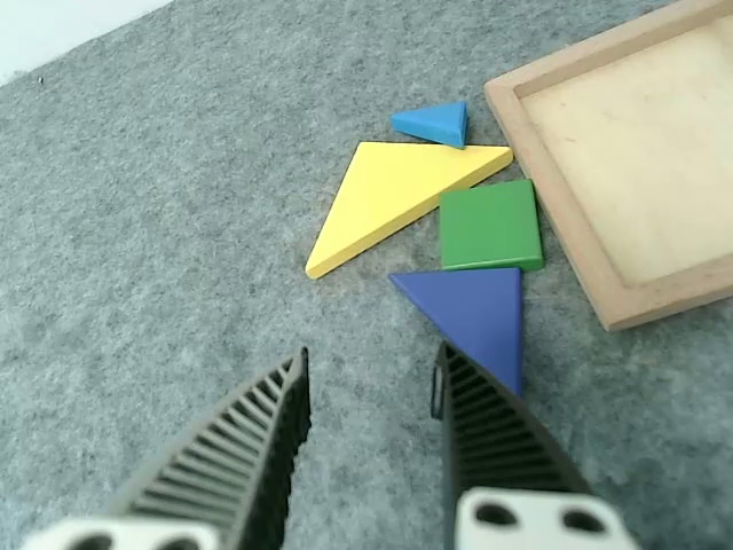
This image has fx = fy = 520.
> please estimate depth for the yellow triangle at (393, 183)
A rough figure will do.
around 207 mm
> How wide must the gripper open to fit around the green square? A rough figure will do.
around 34 mm
